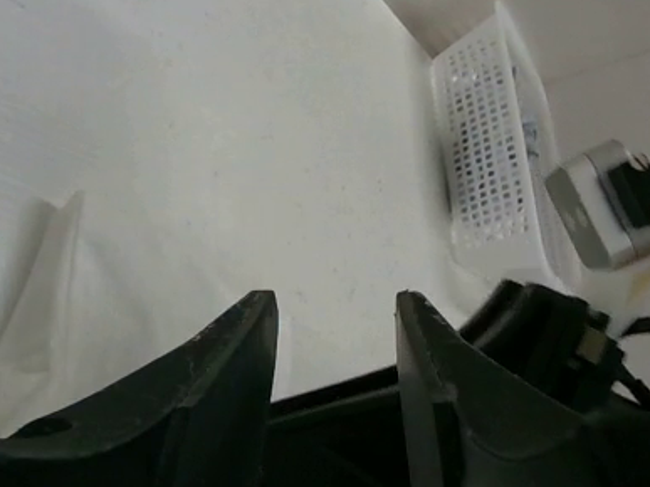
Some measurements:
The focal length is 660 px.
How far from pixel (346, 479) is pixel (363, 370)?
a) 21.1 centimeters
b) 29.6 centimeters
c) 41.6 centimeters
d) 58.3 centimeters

b)

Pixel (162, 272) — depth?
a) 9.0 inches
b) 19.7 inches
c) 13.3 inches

c)

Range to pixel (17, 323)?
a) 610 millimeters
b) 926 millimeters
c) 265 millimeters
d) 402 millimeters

c)

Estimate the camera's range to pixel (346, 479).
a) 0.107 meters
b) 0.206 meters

b)

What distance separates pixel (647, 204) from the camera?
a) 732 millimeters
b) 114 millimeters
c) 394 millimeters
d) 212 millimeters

d)

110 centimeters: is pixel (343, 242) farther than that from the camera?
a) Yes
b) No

b)

